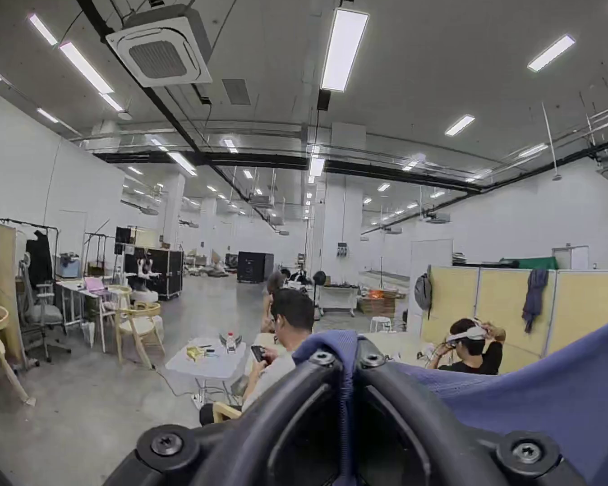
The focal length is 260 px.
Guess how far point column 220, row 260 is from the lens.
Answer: 8.71 m
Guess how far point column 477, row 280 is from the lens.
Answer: 2.20 m
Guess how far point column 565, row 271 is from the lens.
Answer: 1.13 m
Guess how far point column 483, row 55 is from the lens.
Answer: 3.09 m
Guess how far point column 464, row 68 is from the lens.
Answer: 3.60 m
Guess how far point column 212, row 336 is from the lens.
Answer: 4.02 m
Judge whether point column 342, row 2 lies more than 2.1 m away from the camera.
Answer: Yes
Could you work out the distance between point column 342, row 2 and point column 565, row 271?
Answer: 4.57 m
